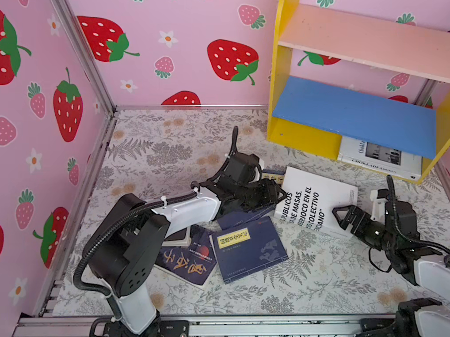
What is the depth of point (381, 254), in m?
0.888
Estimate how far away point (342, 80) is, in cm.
119.5
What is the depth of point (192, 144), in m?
1.136
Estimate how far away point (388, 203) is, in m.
0.743
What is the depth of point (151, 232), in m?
0.482
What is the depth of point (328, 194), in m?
0.948
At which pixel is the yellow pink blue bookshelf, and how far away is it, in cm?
(311, 114), 103.8 cm
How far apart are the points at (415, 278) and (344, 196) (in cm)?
33.1
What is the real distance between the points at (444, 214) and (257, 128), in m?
0.649
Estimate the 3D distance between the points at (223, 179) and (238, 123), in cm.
48.1
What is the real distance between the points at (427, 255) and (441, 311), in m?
0.104
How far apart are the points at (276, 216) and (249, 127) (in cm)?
38.5
